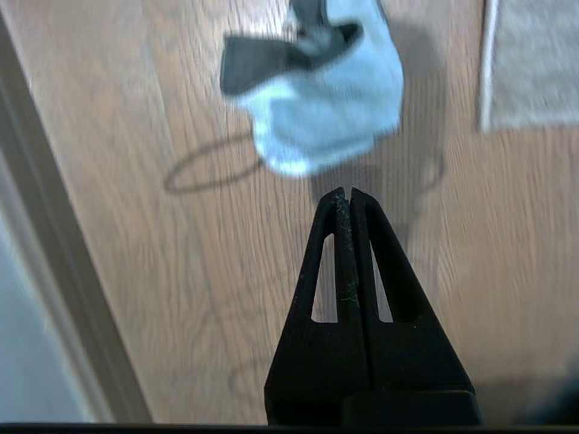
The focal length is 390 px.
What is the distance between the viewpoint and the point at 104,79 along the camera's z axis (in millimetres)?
355

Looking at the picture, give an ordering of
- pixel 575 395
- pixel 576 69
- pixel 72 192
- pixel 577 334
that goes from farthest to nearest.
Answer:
pixel 575 395 → pixel 577 334 → pixel 72 192 → pixel 576 69

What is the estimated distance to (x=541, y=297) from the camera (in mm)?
425

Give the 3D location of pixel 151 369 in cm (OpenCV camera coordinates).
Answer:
(-17.2, 19.1, 49.8)

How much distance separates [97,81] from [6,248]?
16.1 centimetres

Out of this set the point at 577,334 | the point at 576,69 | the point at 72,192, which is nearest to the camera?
the point at 576,69

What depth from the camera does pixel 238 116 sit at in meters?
0.36

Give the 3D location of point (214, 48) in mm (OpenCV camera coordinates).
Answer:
(-63, -143, 340)

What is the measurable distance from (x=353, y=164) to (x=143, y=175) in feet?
0.67

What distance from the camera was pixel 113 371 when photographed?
0.46 meters

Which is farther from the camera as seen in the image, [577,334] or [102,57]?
[577,334]

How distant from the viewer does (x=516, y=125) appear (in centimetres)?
34.4

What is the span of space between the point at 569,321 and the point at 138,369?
521 mm

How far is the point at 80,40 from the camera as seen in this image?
13.52 inches

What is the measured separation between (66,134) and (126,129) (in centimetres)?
5.7

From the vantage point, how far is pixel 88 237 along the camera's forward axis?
1.381 feet

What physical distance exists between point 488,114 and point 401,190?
0.336 feet

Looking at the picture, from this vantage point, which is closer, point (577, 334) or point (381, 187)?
point (381, 187)

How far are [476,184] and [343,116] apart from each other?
0.541 feet

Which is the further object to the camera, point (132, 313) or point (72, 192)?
point (132, 313)

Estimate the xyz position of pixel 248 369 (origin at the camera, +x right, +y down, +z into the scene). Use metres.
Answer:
(-0.051, 0.190, 0.492)

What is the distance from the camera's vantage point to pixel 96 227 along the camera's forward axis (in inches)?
16.38

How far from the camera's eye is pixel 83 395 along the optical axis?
422 mm
